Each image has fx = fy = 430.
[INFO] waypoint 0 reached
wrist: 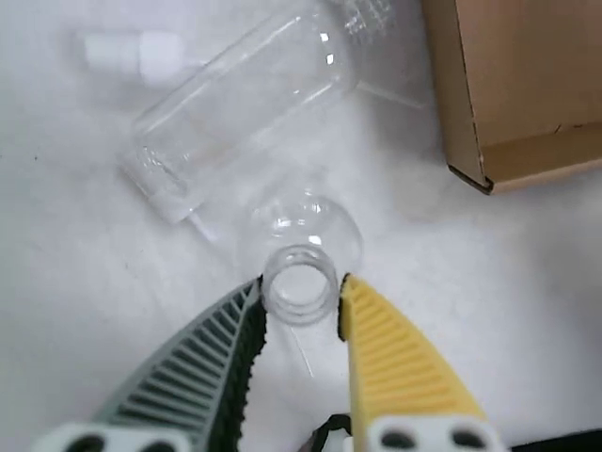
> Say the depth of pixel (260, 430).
25.3 centimeters
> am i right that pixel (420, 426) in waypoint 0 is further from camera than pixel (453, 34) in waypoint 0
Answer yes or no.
No
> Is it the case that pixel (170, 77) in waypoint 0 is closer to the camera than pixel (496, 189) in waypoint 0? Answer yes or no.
No
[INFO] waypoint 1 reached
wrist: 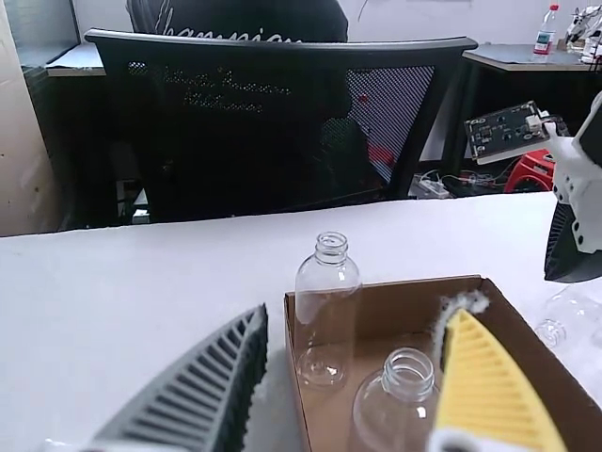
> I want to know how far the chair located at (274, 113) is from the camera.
61.2 centimeters
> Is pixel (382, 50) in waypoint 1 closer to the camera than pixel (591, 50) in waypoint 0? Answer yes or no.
No
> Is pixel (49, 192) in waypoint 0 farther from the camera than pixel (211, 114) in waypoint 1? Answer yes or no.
No
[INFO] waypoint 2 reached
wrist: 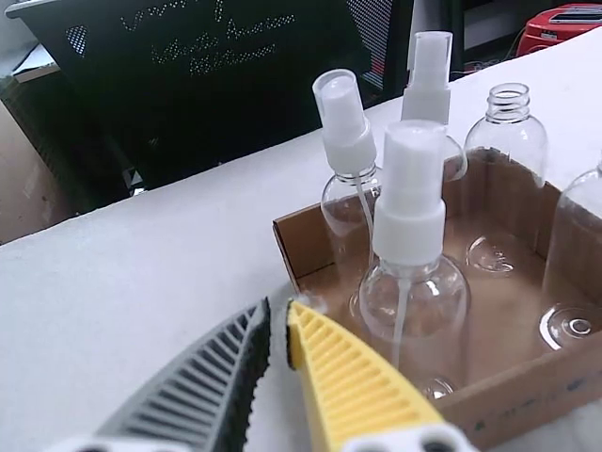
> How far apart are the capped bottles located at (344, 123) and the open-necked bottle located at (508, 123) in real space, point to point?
9.9 centimeters
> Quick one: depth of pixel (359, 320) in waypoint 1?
36.7 centimeters
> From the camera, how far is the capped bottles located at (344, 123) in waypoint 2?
16.5 centimeters
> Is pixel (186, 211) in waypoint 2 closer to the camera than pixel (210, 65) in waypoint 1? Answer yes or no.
Yes
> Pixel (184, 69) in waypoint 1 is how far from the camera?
56.1 centimeters
